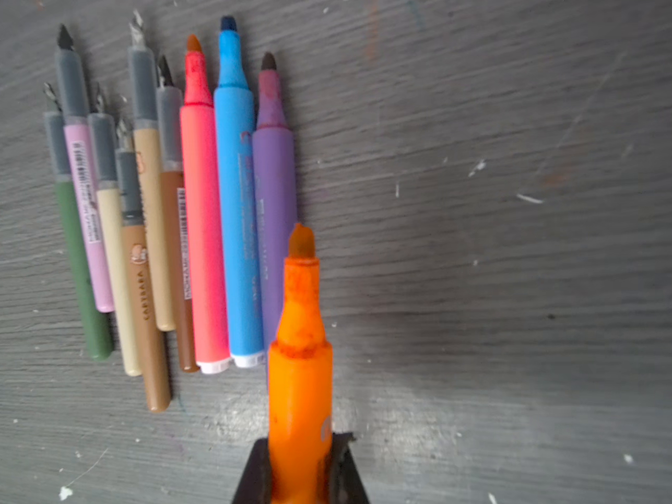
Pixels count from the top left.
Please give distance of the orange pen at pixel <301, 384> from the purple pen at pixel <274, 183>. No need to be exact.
7 cm

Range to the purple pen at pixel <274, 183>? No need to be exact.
12 cm

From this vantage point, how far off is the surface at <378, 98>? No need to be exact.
12 cm

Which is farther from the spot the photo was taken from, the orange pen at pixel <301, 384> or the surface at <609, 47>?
the surface at <609, 47>

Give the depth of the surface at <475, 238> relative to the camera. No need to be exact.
12 cm

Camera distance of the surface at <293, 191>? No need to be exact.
13 cm

